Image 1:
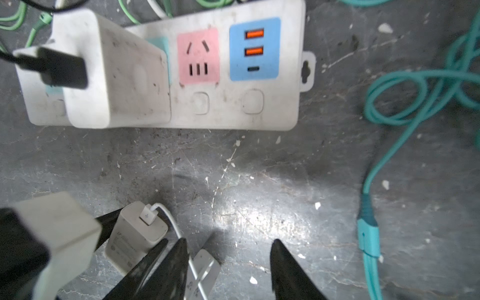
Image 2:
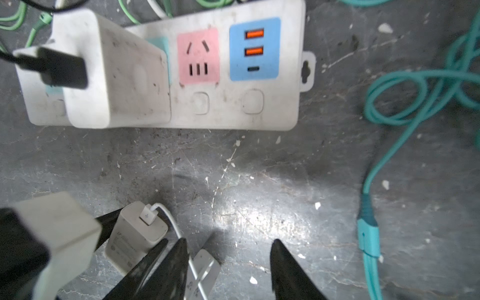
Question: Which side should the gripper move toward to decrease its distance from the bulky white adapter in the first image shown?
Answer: Left

